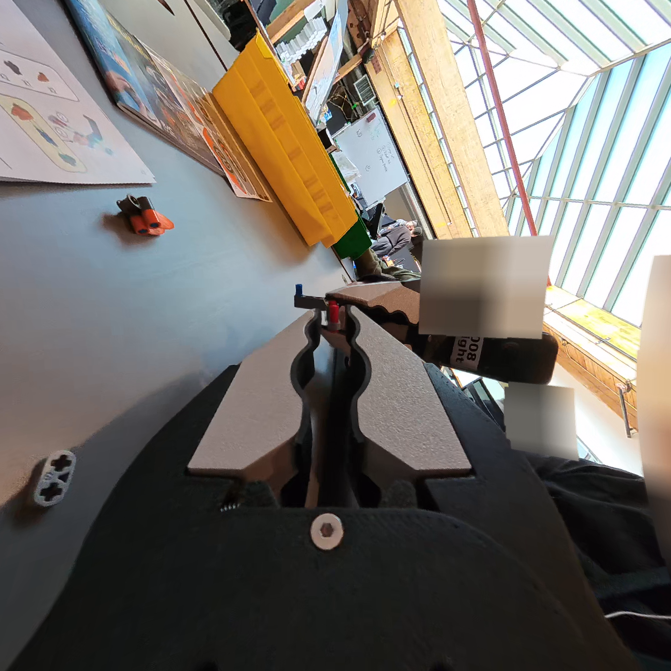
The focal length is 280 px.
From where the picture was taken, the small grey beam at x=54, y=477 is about 3.3 in away.
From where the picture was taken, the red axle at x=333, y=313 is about 6.0 in away.
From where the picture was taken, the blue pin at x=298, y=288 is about 6.9 in away.
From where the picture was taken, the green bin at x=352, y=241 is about 32.1 in away.
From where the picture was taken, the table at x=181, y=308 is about 6.6 in away.
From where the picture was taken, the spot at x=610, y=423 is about 176.9 in away.
